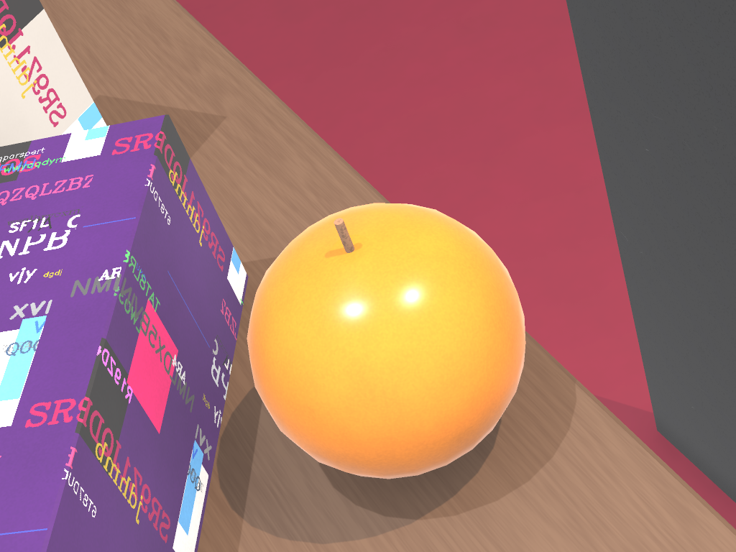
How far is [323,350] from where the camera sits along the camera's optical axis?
330 mm

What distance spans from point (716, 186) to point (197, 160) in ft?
1.555

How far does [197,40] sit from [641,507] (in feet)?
1.044

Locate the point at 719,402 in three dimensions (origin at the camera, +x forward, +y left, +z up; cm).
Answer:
(107.8, -29.0, -10.4)

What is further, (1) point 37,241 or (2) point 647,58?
(2) point 647,58

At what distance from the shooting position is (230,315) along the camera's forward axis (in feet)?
1.409

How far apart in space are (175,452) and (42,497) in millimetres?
69

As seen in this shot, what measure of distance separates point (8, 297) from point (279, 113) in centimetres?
18.3

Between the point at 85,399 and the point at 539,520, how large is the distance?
4.87 inches

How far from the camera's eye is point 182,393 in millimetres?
382

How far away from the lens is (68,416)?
32.1cm

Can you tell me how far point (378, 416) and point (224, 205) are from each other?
177mm

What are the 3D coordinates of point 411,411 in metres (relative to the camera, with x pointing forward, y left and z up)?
(0.330, -0.011, -0.034)

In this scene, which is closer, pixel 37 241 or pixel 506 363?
pixel 506 363

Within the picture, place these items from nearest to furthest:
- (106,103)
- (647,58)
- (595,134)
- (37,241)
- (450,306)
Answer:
(450,306), (37,241), (106,103), (647,58), (595,134)

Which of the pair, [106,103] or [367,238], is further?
[106,103]

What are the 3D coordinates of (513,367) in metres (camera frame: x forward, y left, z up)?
(0.346, -0.038, -0.024)

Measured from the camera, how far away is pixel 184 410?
381 mm

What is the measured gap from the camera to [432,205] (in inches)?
62.08

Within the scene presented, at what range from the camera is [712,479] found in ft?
3.915

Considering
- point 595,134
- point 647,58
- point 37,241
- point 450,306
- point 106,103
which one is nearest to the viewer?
point 450,306

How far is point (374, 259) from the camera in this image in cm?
33.6

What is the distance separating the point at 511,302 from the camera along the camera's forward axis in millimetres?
348
